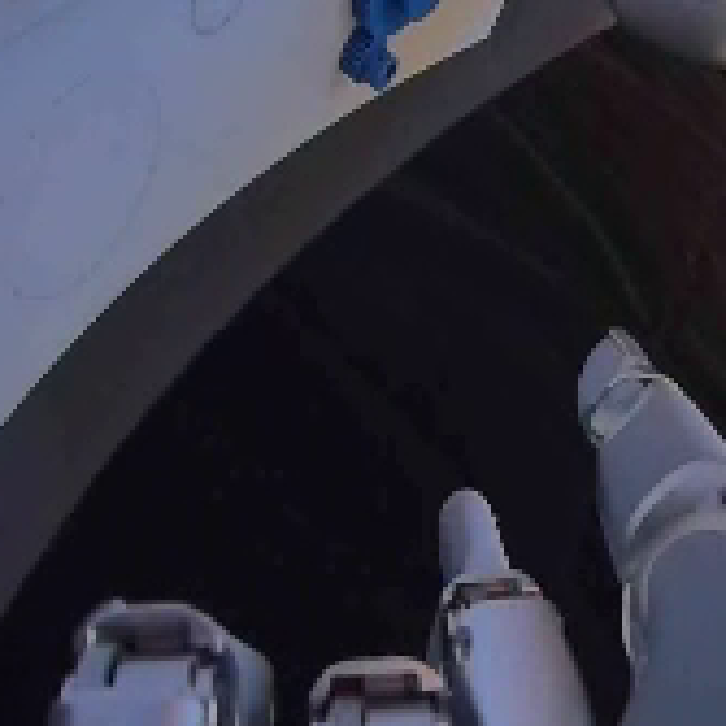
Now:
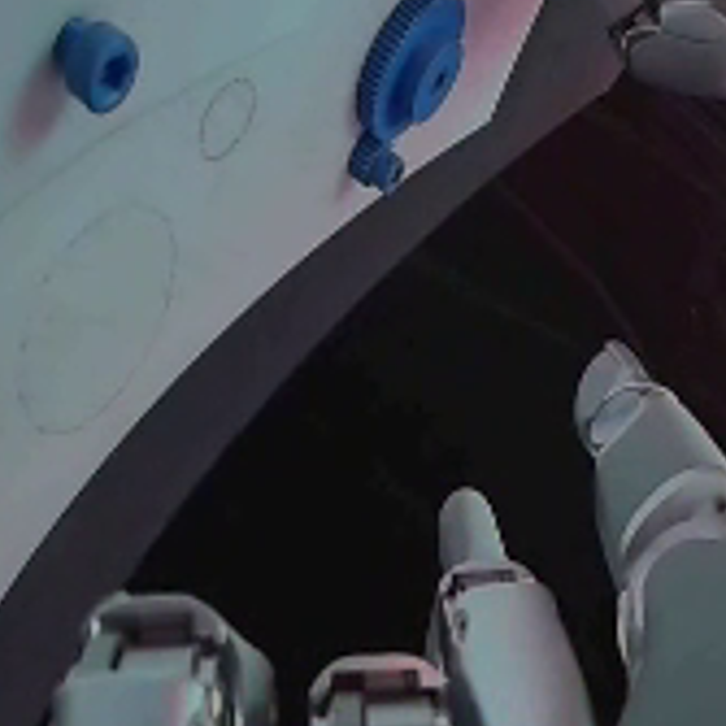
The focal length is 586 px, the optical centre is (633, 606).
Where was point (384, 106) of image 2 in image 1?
[379, 0]
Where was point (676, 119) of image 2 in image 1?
[681, 69]
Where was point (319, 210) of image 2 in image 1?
[310, 102]
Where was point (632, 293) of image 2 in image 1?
[627, 233]
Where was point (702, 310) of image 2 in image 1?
[697, 261]
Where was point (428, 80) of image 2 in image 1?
out of view
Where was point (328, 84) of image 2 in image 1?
out of view
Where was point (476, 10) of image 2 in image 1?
out of view
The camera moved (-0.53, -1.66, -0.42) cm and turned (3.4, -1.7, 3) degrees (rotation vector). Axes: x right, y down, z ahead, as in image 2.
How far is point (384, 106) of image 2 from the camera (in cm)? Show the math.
Same point in image 1: (379, 0)
Lens distortion: too large to triangulate
Depth: about 19.7 cm
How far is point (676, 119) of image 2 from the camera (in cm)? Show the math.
Same point in image 1: (681, 69)
Lens distortion: too large to triangulate
Depth: about 150.4 cm
